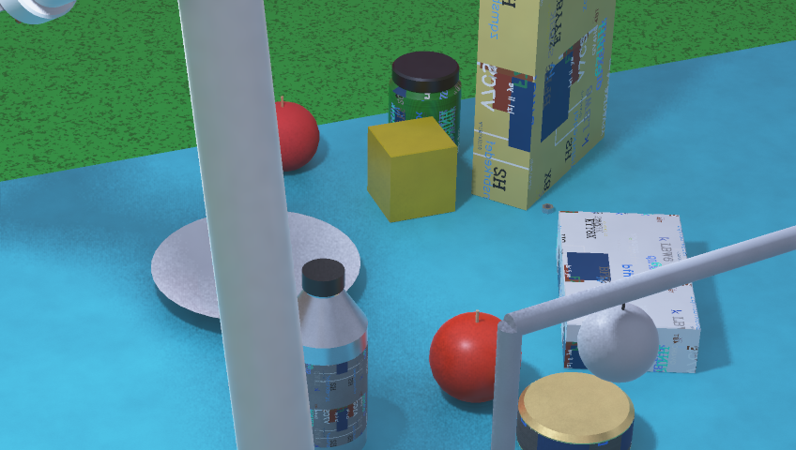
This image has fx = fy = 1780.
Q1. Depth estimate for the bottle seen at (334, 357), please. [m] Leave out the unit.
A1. 1.24

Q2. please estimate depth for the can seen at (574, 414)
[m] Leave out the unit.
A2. 1.29

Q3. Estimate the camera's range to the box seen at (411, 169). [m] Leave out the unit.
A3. 1.56

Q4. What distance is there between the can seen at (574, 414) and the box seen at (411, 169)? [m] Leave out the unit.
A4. 0.35

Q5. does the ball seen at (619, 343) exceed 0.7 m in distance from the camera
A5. yes

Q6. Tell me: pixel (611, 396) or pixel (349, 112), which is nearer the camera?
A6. pixel (611, 396)

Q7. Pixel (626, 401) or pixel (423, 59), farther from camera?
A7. pixel (423, 59)

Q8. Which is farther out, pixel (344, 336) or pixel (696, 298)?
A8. pixel (696, 298)

